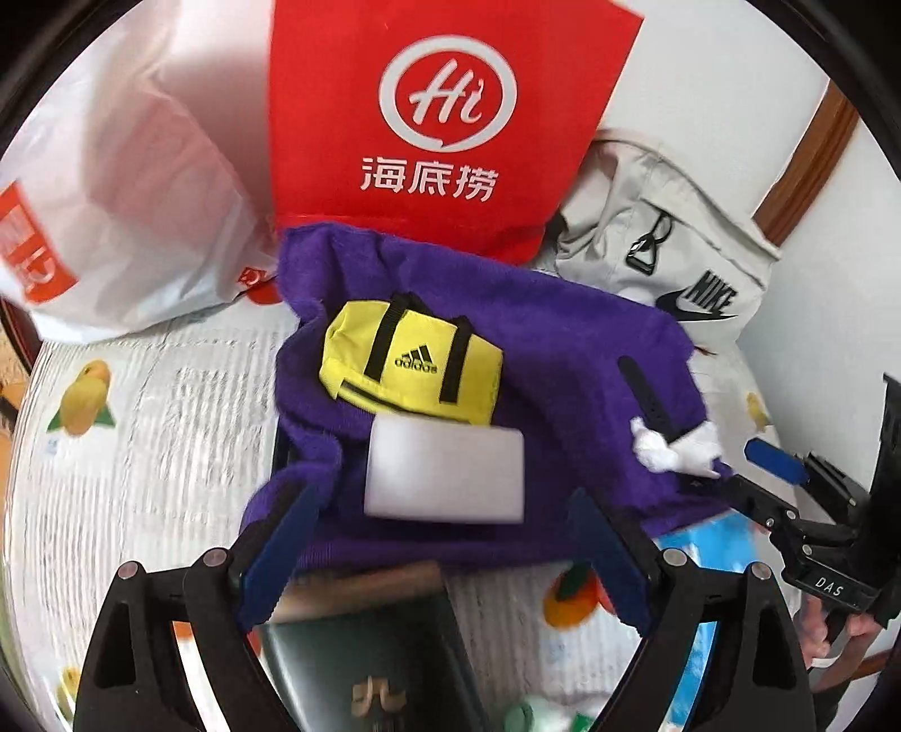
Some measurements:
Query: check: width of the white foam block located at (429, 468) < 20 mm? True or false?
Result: False
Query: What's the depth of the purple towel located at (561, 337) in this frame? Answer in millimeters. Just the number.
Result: 283
